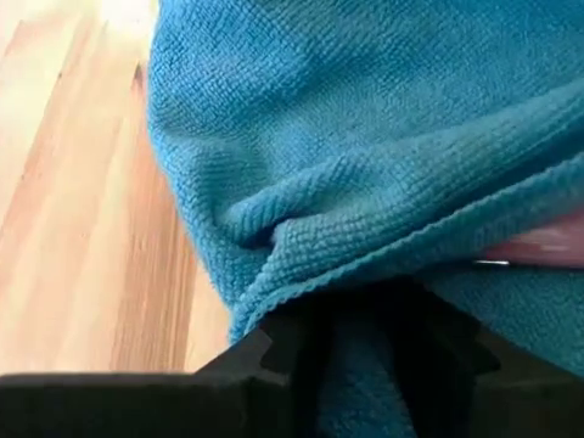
From the point at (499, 298) to the cloth seen at (355, 344) it is 0.038 meters.
Of the cloth seen at (355, 344) and the point at (172, 325), the camera is closer to the cloth seen at (355, 344).
The point at (499, 298) lies at roughly 0.096 meters from the camera.
Along the camera's viewing axis, the point at (172, 242) is 0.143 meters out.
